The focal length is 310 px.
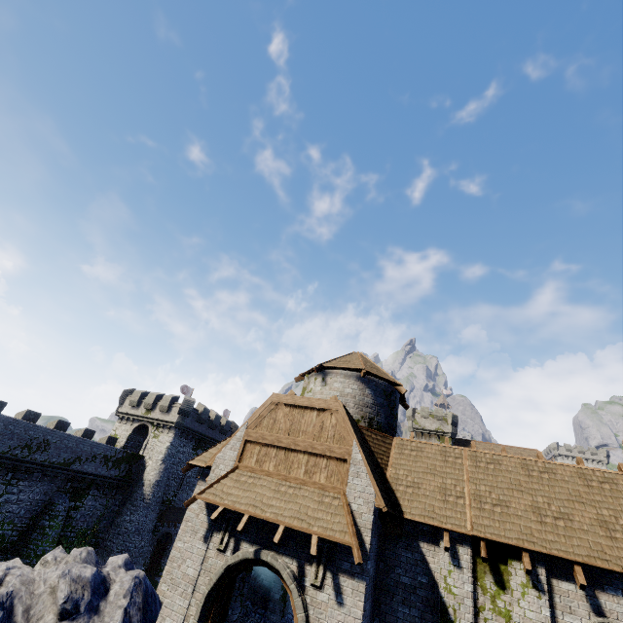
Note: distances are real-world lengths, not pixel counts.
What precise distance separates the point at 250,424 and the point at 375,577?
6852 mm

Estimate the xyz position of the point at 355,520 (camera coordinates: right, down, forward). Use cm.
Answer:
(138, 649, 968)

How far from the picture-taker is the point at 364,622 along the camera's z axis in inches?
334

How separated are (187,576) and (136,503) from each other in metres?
26.7

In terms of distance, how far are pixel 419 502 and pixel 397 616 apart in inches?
136

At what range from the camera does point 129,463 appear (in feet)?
107

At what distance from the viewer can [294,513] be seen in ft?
32.4

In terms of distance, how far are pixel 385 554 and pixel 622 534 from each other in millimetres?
7482

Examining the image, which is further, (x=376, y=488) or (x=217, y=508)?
(x=217, y=508)

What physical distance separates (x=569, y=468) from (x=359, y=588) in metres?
9.47

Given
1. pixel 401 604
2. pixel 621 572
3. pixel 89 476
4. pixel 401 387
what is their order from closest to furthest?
pixel 621 572
pixel 401 604
pixel 401 387
pixel 89 476

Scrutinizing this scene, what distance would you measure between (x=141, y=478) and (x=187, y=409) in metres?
7.86

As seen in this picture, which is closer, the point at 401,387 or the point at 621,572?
the point at 621,572

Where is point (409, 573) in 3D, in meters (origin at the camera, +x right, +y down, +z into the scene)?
(3.41, 9.14, 10.85)

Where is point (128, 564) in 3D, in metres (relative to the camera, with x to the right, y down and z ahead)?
(-7.23, 9.95, 12.27)

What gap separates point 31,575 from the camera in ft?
32.8

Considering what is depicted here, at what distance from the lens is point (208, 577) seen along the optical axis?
10.1m

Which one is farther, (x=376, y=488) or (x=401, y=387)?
(x=401, y=387)

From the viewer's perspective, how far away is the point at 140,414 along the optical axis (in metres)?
37.5

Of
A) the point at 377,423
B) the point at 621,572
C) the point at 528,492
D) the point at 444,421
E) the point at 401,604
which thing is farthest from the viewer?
the point at 444,421

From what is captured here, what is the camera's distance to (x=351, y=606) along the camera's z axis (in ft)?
28.1

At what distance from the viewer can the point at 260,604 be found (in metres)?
16.2

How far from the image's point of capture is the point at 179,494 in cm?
3553
